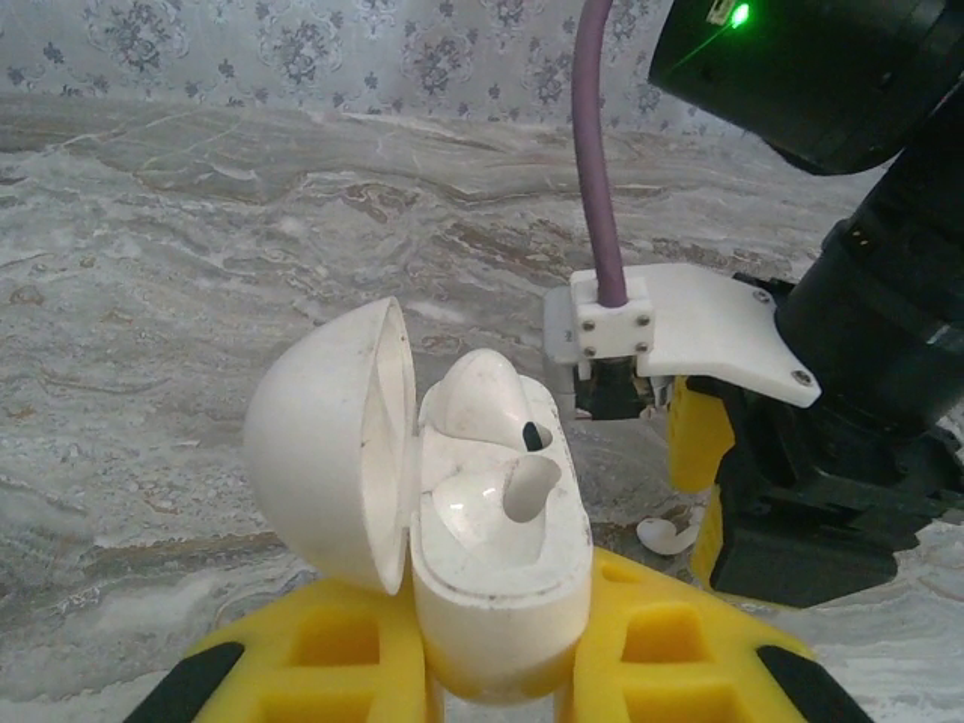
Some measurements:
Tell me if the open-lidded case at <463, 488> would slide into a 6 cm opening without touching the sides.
Yes

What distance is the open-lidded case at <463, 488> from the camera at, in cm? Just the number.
7.1

